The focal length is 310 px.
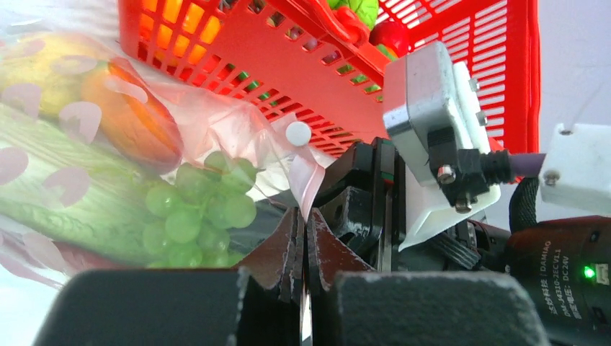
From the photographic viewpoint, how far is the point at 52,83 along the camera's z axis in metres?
0.199

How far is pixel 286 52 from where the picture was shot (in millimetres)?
231

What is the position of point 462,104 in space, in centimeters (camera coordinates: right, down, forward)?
(5.4, -2.6, 11.1)

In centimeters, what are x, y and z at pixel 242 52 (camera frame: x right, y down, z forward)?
(-5.5, -9.8, 24.7)

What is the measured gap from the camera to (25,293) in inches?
10.46

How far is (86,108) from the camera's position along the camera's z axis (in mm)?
199

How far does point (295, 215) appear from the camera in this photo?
127mm

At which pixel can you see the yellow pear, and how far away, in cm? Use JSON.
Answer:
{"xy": [44, 65], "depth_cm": 20.2}

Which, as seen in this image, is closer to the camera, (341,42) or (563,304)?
(563,304)

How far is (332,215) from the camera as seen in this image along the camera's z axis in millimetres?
149

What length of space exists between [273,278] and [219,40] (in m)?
0.222

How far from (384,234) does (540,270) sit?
65mm

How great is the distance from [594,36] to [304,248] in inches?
27.85

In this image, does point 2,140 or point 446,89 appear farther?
point 2,140

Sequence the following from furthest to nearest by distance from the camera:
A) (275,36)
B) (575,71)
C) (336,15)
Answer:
(575,71) → (275,36) → (336,15)

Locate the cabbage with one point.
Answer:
[65,195]

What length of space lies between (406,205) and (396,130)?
0.050m

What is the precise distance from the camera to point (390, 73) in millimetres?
119

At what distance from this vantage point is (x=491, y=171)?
0.102m
